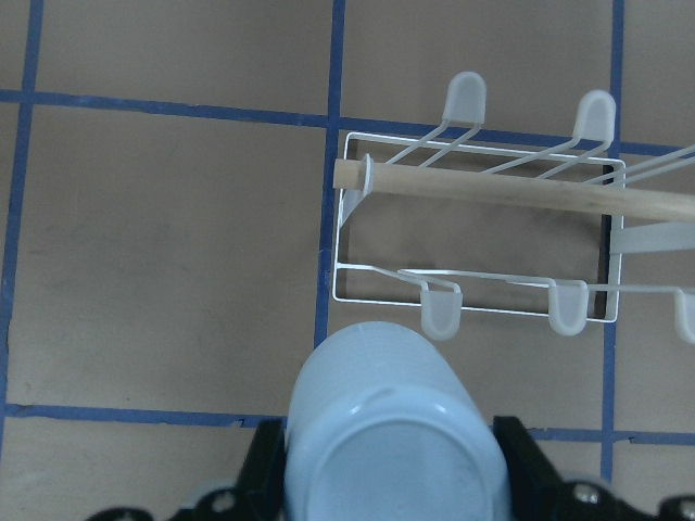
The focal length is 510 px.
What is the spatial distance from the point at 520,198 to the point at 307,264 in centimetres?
20.2

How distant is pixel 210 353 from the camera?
1.280 feet

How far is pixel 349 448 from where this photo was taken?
0.447 feet

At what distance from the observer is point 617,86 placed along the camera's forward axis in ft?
1.375

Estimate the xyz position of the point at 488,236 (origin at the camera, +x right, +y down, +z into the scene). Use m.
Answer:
(0.112, -0.020, 0.407)

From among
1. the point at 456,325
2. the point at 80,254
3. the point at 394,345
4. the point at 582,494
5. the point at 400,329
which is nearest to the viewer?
the point at 582,494

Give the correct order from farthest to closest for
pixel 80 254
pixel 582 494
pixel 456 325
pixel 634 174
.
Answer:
pixel 634 174, pixel 80 254, pixel 456 325, pixel 582 494

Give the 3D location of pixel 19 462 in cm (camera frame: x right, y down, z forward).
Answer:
(-24.9, 15.3, 37.8)

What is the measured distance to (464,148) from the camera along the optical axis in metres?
0.405

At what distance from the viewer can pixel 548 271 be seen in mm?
410

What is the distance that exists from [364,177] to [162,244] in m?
0.225

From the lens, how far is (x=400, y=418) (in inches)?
5.32

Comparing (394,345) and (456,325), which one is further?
(456,325)

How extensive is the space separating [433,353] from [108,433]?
0.307 meters

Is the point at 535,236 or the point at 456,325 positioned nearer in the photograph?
the point at 456,325

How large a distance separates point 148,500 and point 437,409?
0.336 meters

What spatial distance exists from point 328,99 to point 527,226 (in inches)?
7.48

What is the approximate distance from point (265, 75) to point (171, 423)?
28.1 cm

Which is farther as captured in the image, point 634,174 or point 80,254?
point 634,174

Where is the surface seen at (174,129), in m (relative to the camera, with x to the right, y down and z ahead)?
(-0.137, -0.102, 0.395)

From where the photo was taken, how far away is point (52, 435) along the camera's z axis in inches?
14.97

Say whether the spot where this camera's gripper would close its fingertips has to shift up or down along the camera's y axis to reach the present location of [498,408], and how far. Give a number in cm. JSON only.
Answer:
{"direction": "down", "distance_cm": 6.1}

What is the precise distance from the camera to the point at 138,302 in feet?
1.273

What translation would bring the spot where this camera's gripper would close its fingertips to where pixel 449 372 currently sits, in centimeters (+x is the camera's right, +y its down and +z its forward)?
(2.2, -1.9, 1.1)

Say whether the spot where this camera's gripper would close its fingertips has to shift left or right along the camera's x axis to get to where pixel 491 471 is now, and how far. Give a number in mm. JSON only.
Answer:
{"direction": "right", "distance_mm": 26}

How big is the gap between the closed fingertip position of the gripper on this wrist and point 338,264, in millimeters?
241

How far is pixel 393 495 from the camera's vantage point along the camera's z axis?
0.135 metres
